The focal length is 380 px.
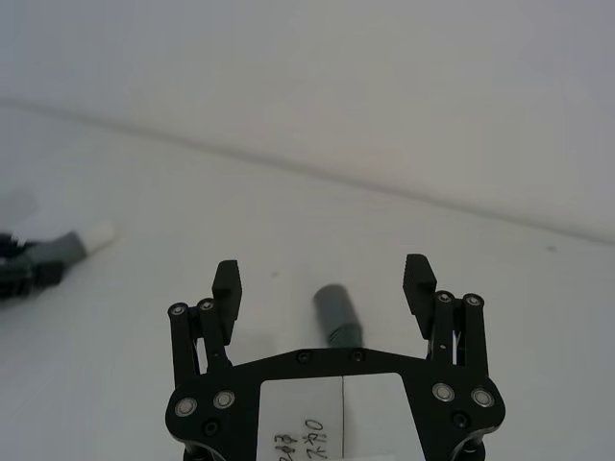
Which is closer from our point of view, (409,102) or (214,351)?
(214,351)

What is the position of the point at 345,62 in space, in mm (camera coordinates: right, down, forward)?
(37, -172, 386)

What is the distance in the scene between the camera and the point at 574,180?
397 millimetres

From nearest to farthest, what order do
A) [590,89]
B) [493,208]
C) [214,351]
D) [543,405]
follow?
[214,351] < [543,405] < [590,89] < [493,208]

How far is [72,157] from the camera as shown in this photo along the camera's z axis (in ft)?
1.449

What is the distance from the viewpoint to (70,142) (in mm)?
463

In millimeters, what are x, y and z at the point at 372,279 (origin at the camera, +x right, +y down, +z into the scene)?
(56, 45, 339)

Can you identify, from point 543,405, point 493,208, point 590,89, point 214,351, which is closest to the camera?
point 214,351

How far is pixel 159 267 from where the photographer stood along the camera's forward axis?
33.2 cm

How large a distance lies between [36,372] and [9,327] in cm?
4.7

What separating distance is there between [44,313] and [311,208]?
0.253 metres

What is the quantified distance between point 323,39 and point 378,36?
0.179 feet

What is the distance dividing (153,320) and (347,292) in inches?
6.23

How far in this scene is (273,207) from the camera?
404 millimetres

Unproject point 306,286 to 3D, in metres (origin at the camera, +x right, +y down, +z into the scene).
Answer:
(-0.003, 0.049, 0.329)

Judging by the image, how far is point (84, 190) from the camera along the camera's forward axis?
39.9 cm

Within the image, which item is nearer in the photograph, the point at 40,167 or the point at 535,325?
the point at 535,325

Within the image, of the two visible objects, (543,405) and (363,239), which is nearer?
(543,405)

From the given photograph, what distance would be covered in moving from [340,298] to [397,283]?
0.057m

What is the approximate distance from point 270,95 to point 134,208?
7.61 inches

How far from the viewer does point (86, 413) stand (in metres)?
0.232

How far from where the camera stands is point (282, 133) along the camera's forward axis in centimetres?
45.3

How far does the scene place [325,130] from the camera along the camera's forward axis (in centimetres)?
43.7
